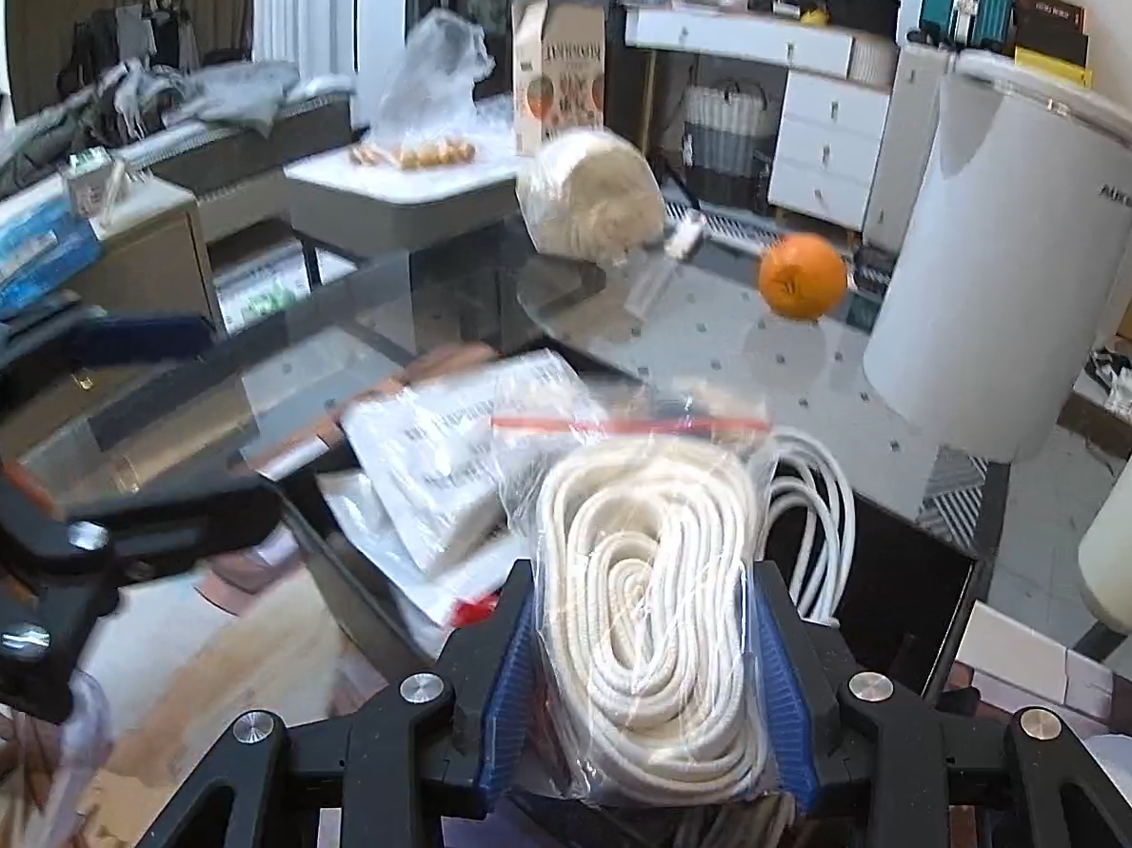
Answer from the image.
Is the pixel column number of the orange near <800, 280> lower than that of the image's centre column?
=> No
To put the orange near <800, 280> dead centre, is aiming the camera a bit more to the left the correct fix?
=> No
